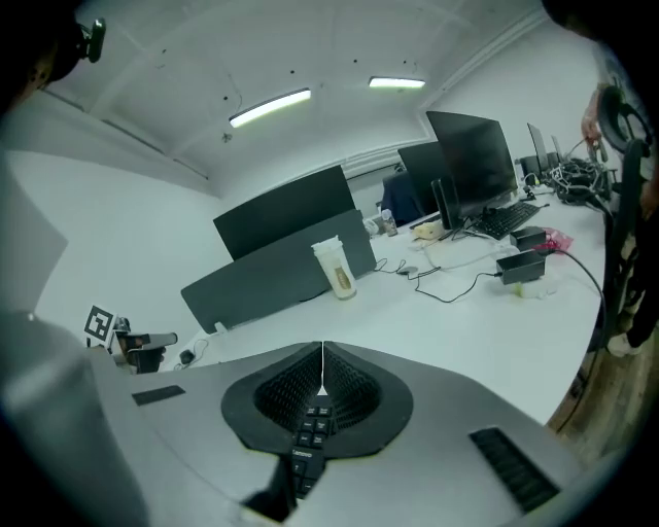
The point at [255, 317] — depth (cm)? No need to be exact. ~58 centimeters
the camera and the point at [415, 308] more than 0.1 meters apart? yep
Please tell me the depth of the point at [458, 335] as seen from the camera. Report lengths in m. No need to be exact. ~0.20 meters
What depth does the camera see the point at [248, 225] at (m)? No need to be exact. ~0.63 meters
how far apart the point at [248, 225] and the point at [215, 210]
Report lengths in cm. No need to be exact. ~288 centimeters
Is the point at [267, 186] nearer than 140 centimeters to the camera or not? nope
